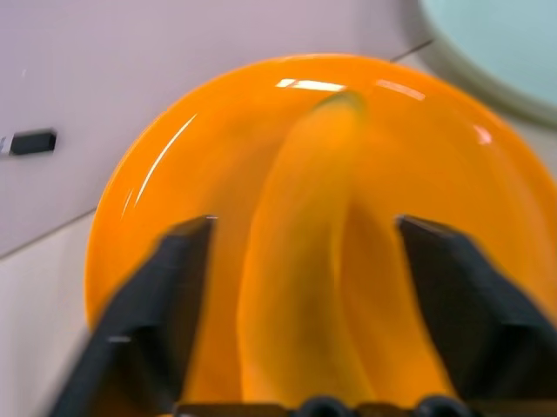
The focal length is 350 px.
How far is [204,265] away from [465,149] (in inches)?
5.65

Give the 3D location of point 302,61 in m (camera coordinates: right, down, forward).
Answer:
(0.012, -0.078, 0.180)

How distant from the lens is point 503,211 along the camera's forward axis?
0.511 feet

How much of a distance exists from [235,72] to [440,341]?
0.156 meters

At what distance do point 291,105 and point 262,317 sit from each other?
112 millimetres

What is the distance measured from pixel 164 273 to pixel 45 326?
0.134 metres

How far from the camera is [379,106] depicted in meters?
0.182

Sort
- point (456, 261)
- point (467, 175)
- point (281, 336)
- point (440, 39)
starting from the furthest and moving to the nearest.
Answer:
1. point (440, 39)
2. point (467, 175)
3. point (281, 336)
4. point (456, 261)

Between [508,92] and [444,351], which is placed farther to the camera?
[508,92]

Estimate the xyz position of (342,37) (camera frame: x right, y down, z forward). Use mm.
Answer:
(42, -114, 226)

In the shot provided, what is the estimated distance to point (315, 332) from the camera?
0.116 metres

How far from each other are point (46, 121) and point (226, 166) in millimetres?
135

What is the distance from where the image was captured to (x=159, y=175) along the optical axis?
171 mm

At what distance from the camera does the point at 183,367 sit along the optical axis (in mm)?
74

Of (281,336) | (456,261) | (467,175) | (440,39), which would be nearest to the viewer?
(456,261)

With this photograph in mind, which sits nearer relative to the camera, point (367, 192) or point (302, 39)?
point (367, 192)

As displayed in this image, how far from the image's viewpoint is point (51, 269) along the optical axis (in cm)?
17.5

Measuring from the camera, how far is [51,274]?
174mm

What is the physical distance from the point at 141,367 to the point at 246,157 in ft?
0.411

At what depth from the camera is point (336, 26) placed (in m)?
0.231

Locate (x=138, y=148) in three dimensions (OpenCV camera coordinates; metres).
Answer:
(-0.069, -0.031, 0.170)

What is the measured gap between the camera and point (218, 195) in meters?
0.170

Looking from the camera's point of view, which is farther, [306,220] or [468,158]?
[468,158]
